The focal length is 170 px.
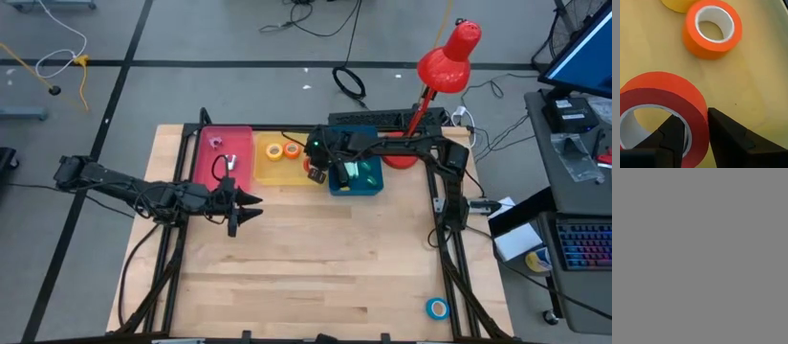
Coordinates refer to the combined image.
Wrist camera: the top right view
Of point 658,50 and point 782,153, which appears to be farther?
point 658,50

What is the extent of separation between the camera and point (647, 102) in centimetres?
8.1

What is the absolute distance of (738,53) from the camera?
0.21 meters

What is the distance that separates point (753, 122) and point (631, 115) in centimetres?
13.8

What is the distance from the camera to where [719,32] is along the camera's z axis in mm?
207

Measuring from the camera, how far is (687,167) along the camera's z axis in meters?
0.10

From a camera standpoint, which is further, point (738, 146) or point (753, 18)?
point (753, 18)

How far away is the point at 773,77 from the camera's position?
0.21 metres

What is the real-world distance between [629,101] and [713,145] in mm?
52

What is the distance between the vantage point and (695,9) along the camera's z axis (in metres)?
0.18

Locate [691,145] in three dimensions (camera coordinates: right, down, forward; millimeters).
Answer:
(-7, 34, 91)

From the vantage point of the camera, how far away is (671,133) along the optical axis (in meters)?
0.07

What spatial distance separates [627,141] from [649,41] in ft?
0.39

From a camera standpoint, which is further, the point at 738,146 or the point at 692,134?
the point at 692,134

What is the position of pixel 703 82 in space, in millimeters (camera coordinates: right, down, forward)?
(-1, -2, 187)

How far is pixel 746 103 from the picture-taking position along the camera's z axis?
196 millimetres

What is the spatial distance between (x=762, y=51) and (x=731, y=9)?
6.4 cm
